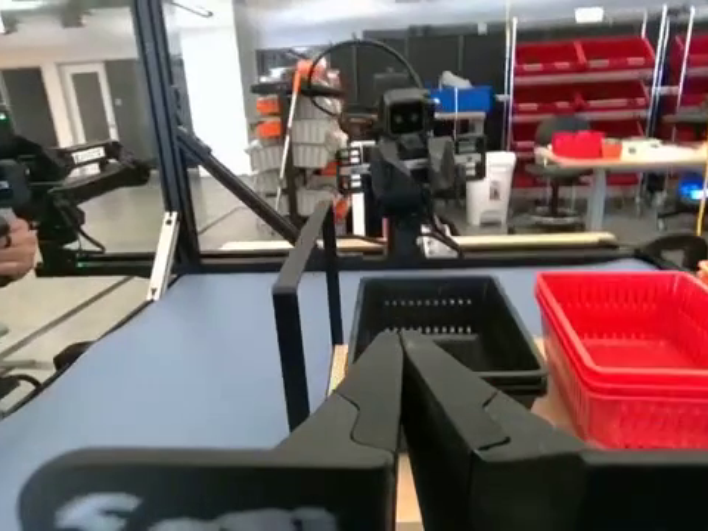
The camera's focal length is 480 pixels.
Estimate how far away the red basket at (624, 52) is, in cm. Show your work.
Actual size ≈ 55.6 cm
Edge pixels: (583, 53), (654, 53)
Size in pixels = 654 − 583 = 71 px
Depth = focal length × actual size / size in pixels = 480 × 55.6 / 71 = 375.9 cm
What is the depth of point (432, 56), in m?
4.241
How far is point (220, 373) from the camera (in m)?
0.478
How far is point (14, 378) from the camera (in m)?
0.450
